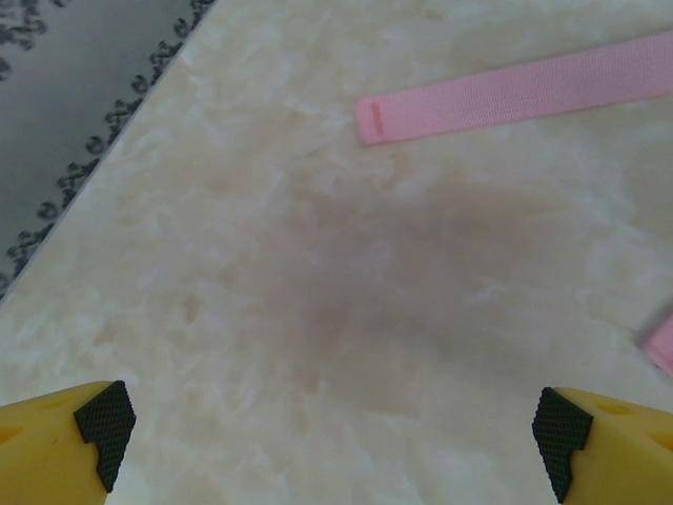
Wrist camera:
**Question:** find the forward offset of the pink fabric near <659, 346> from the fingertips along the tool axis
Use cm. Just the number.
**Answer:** 5.2

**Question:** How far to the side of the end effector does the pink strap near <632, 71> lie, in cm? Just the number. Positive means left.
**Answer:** -13.5

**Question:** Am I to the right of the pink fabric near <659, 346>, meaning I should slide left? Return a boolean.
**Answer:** false

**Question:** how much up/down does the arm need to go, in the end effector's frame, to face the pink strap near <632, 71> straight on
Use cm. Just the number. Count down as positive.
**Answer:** -6.6

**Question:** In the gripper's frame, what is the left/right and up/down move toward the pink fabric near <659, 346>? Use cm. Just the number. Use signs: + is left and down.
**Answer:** (-12.0, 2.4)

